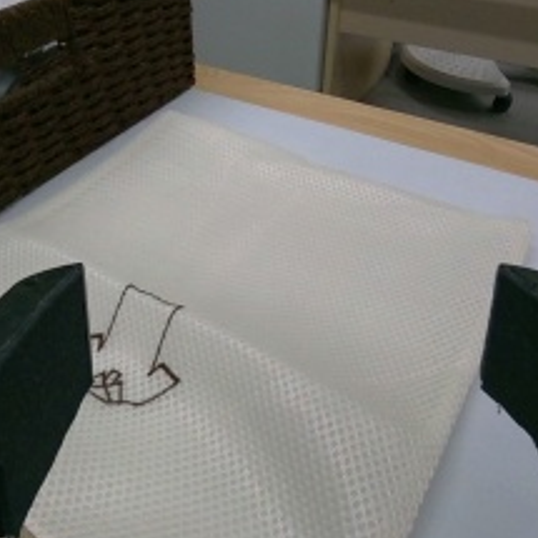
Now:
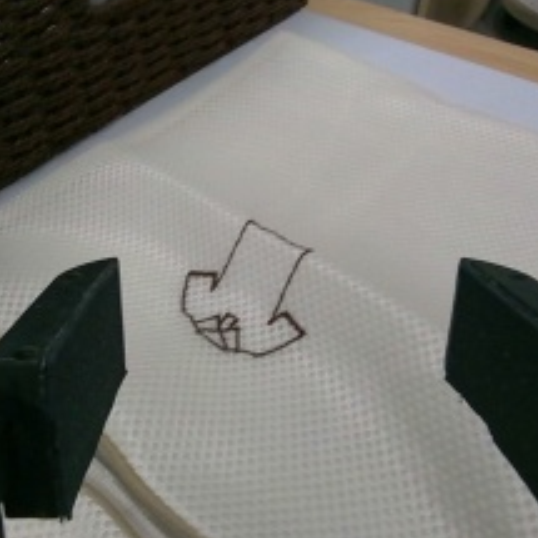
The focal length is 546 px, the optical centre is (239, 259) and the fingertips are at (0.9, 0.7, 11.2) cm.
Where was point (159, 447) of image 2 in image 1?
[44, 496]
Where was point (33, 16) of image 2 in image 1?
out of view
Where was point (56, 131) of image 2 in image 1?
out of view
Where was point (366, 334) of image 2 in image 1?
[230, 376]
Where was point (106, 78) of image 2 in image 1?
[2, 166]
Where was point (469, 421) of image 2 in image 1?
[321, 447]
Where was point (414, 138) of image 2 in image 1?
[282, 199]
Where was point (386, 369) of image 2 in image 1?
[248, 406]
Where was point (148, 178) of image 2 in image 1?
[40, 254]
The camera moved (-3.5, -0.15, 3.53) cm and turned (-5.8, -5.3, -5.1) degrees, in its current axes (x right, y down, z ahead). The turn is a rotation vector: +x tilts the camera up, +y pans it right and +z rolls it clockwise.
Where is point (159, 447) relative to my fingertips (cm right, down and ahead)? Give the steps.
Match in image 1: (44, 496)
Lens distortion: small
With the camera's turn undone = (44, 496) rotated by (5.8, 5.3, 5.1) degrees = (89, 413)
Shift in x = 89 - 159 = -70 px
Pixels from centre = 89 - 239 = -150 px
Depth = (focal length × move right - pixels from centre × move ahead) / shift = (546 × (-3.5) - (-150) × 3.53) / (-70) = (-1911 - (-529.5)) / (-70) = -1381.5 / (-70) = 19.7 cm
Right of the camera = (x - centre x) × depth / focal length = (159 - 239) × 19.7 / 546 = -2.9 cm
Down from the camera = (y - centre y) × depth / focal length = (447 - 259) × 19.7 / 546 = 6.8 cm
From the fingertips = (right, down, depth) - fingertips = (-2.9, 6.8, 19.7) - (0.9, 0.7, 11.2) = (-3.8, 6.1, 8.5) cm
If I closed now, would that point be between the fingertips? no
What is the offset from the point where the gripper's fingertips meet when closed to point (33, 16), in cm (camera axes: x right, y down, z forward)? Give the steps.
Match in image 1: out of view, so can't triangulate
Depth ≈ 26.9 cm
Right of the camera = (x - centre x) × depth / focal length = (33 - 239) × 26.9 / 546 = -10.1 cm
Down from the camera = (y - centre y) × depth / focal length = (16 - 259) × 26.9 / 546 = -12.0 cm
From the fingertips = (right, down, depth) - fingertips = (-10.1, -12.0, 26.9) - (0.9, 0.7, 11.2) = (-11.0, -12.7, 15.7) cm
If I closed now, would that point be between the fingertips? no
